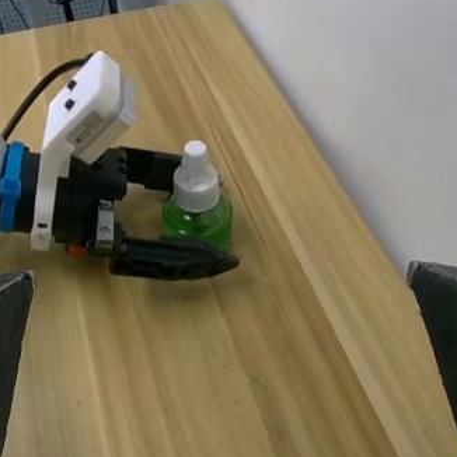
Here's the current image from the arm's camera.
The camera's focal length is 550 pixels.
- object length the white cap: 2 inches
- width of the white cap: 1 inch
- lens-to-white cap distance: 14 inches
